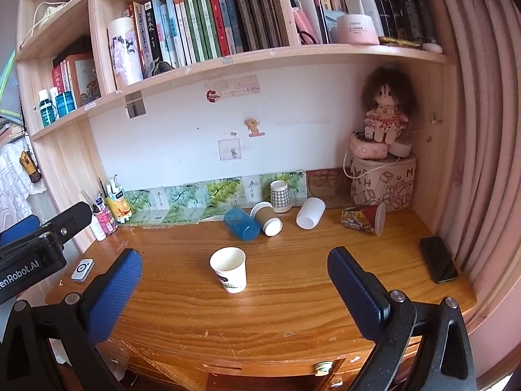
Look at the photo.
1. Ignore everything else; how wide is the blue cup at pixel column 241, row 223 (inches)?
Around 2.6 inches across.
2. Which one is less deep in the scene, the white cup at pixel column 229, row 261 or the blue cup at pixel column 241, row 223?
It looks like the white cup is nearer.
